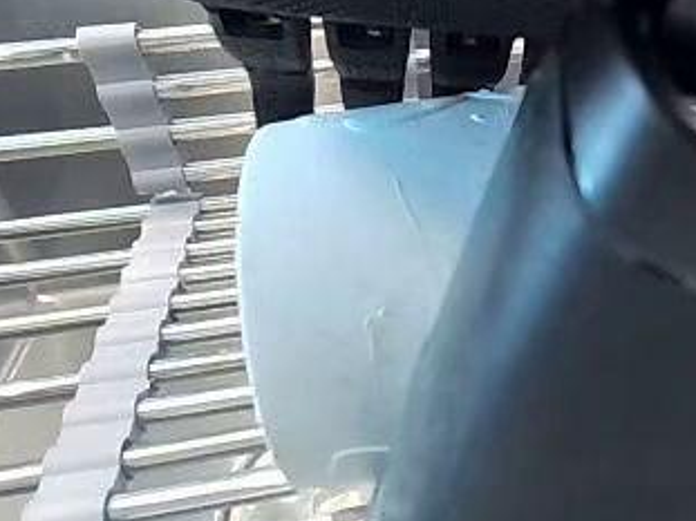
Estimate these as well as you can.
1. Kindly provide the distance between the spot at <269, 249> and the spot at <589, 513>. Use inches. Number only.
2.2
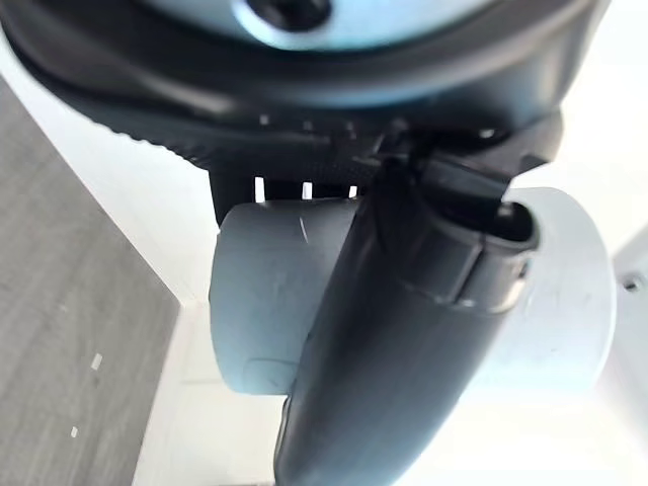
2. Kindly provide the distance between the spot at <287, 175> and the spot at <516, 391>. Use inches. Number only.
3.9
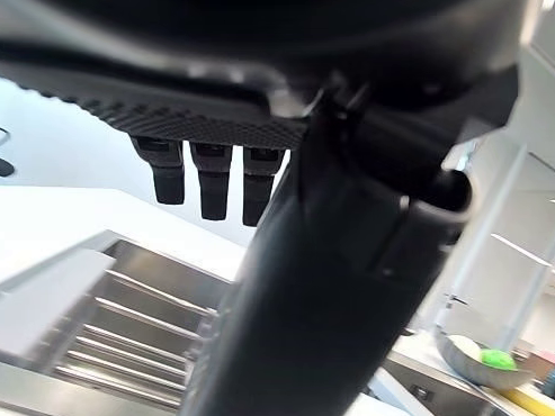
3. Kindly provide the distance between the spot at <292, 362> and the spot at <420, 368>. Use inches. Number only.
24.6
